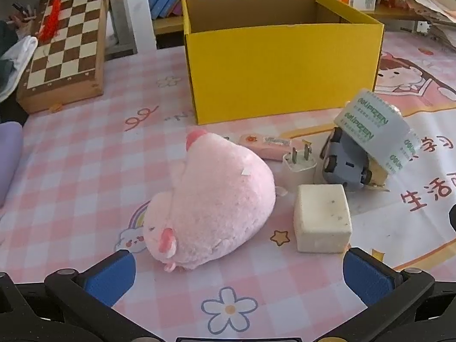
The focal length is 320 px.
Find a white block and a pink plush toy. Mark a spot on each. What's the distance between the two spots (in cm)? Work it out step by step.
White block: at (321, 219), depth ≈ 24.0 cm
Pink plush toy: at (212, 198), depth ≈ 21.6 cm
Difference in the image plane ≈ 8.4 cm
Depth difference = 24.0 − 21.6 = 2.4 cm
Straight-line distance = √(difference in the image plane² + depth difference²) = √(8.4² + 2.4²) = 8.7 cm
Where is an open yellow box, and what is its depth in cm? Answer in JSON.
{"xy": [282, 72], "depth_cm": 35.5}
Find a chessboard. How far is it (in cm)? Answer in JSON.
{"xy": [68, 44], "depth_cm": 45.1}
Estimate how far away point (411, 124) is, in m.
0.376
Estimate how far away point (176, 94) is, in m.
0.447
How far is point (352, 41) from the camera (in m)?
0.336
